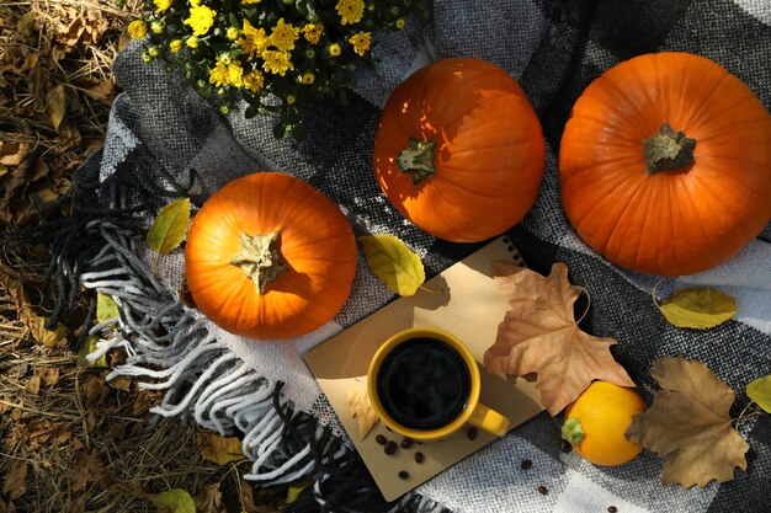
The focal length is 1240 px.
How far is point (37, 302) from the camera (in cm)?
116.9
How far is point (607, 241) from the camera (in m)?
1.048
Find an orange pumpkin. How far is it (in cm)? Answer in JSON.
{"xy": [460, 149], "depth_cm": 102.5}
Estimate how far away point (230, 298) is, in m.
1.046
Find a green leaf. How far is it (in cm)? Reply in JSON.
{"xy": [698, 308], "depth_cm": 107.6}
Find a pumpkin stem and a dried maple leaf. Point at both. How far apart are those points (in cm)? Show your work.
Pumpkin stem: pixel (260, 258), depth ≈ 100.8 cm
Dried maple leaf: pixel (548, 337), depth ≈ 108.8 cm
Offset in the image plane ≈ 25.5 cm
Depth offset = 108.8 − 100.8 = 8.0 cm
Total distance = √(offset in the image plane² + depth offset²) = √(25.5² + 8.0²) = 26.7 cm
